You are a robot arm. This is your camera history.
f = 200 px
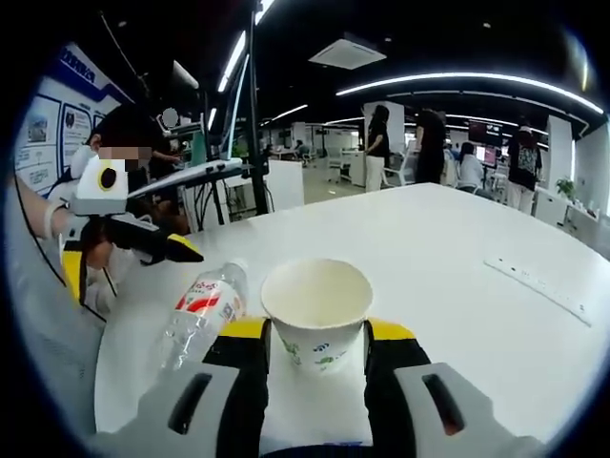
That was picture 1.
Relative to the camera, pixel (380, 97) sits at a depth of 431.1 centimeters.
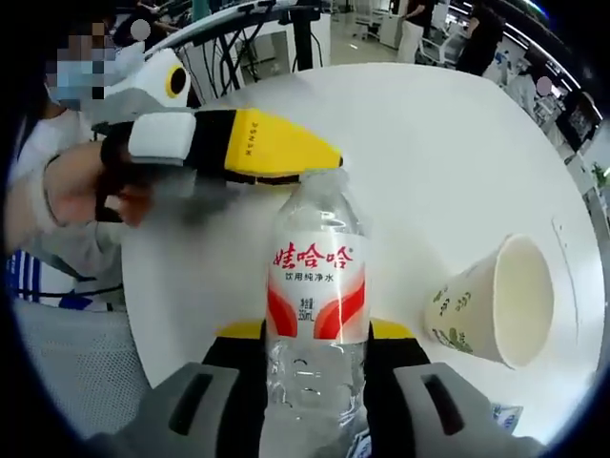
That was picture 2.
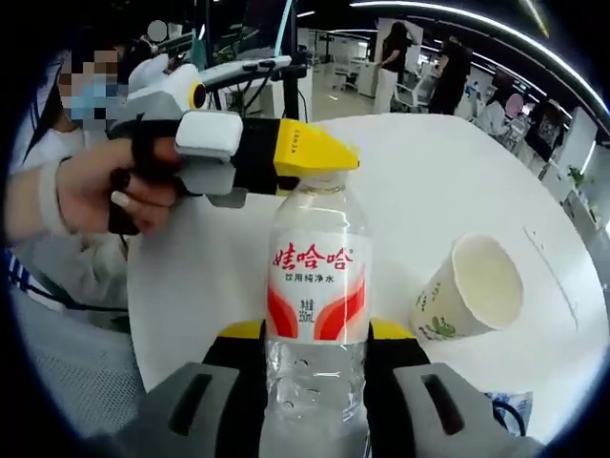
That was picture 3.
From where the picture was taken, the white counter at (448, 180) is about 28.0 centimeters away.
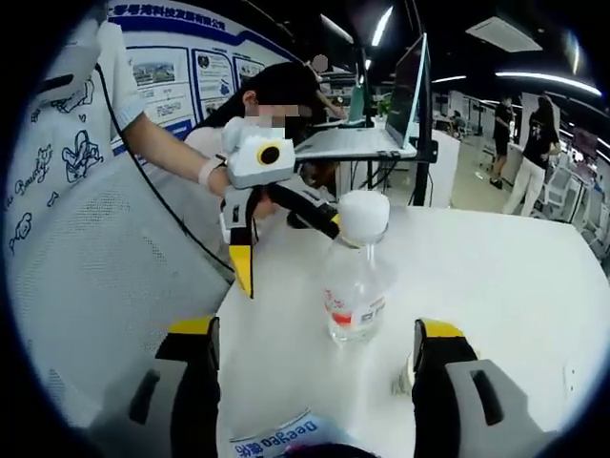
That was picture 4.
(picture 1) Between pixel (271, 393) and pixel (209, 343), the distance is 6.3 centimeters.
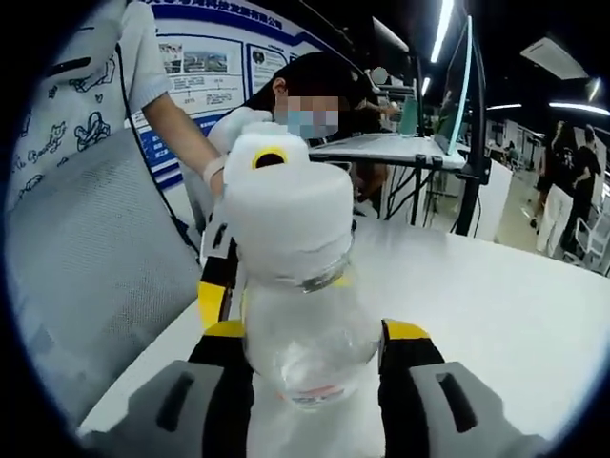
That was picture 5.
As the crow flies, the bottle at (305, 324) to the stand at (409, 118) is 123.8 centimeters.
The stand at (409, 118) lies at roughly 93.0 centimeters from the camera.
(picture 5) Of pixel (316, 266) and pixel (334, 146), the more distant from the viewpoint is pixel (334, 146).
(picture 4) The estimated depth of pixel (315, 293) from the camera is 27.7 centimeters.
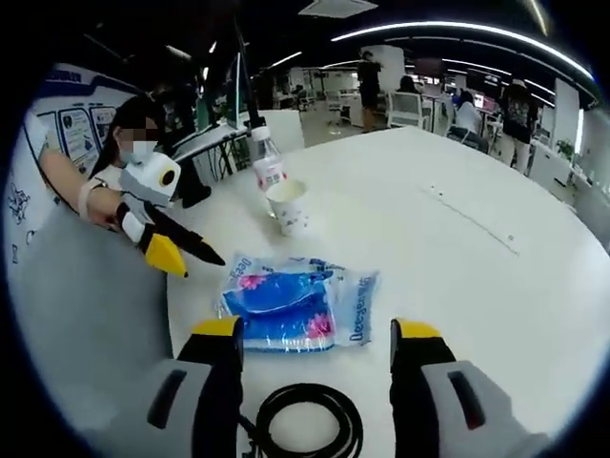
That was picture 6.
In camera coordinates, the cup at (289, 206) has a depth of 30.0 centimeters.
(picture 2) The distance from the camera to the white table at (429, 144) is 19.0 centimeters.
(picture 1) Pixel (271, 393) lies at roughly 12.0 centimeters from the camera.
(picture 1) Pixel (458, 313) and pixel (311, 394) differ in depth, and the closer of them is pixel (311, 394).
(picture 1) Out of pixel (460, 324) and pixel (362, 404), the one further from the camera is pixel (460, 324).
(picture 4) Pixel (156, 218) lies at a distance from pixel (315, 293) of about 24.4 centimeters.
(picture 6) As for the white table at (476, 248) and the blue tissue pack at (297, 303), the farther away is the white table.
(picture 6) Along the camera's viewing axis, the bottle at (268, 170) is 33.5 centimeters out.
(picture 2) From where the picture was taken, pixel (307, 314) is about 7.5 centimeters away.
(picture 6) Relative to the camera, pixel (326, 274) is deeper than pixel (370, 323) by 6.9 centimeters.
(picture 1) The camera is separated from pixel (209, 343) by 12.0 centimeters.
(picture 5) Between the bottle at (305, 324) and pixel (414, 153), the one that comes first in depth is the bottle at (305, 324).
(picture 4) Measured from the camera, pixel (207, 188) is 26.5 centimeters away.
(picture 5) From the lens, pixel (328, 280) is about 6.3 centimeters away.
